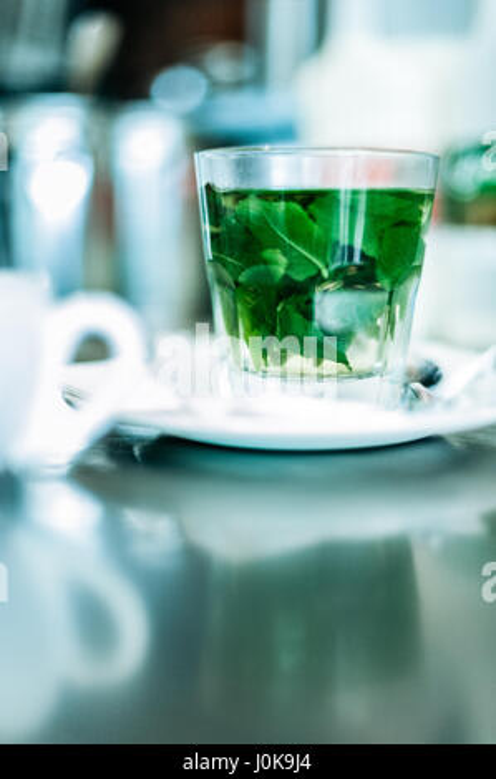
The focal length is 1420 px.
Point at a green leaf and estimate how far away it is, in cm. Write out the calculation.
Location: (286, 234)
Edge pixels: (246, 198), (327, 272)
Size in the image = sqrt((327 - 246)**2 + (272 - 198)**2) = 110 px
True size ~ 3.9 cm
Distance from the camera = focal length * true size / size in the image = 1420 * 3.9 / 110 = 50.3 cm
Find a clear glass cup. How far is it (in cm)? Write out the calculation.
Location: (316, 259)
Edge pixels: (286, 149), (369, 398)
Size in the image = sqrt((369 - 286)**2 + (398 - 149)**2) = 262 px
True size ~ 9.3 cm
Distance from the camera = focal length * true size / size in the image = 1420 * 9.3 / 262 = 50.4 cm
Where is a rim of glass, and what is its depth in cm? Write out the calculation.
Location: (316, 151)
Edge pixels: (198, 151), (438, 154)
Size in the image = sqrt((438 - 198)**2 + (154 - 151)**2) = 240 px
True size ~ 8.5 cm
Distance from the camera = focal length * true size / size in the image = 1420 * 8.5 / 240 = 50.3 cm
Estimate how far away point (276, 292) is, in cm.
50.3
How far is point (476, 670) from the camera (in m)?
0.342
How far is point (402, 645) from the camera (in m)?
0.351
